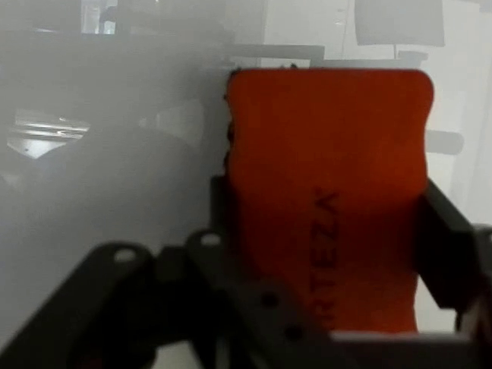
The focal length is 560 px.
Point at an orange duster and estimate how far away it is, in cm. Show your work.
Location: (330, 135)
Edges: (234, 197), (416, 201)
Size in pixels = sqrt((416 - 234)^2 + (201 - 197)^2) = 182 px
Real size ≈ 4.9 cm
Distance = focal length * real size / size in pixels = 560 * 4.9 / 182 = 15.1 cm
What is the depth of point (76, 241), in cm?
16.5
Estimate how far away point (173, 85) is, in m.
0.170
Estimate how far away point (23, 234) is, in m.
0.160
